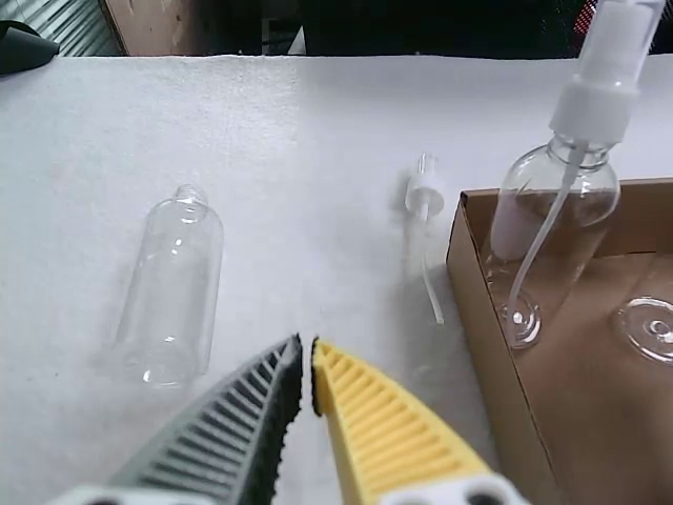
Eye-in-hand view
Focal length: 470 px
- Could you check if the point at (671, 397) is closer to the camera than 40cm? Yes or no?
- yes
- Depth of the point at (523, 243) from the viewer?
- Somewhere near 18.7cm.
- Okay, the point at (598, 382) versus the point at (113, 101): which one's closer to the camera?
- Looks like the point at (598, 382).
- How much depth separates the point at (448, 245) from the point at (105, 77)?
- The gap is 14.3cm.
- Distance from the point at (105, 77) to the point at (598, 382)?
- 43.7cm or so.
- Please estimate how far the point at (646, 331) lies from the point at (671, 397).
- approx 3.4cm
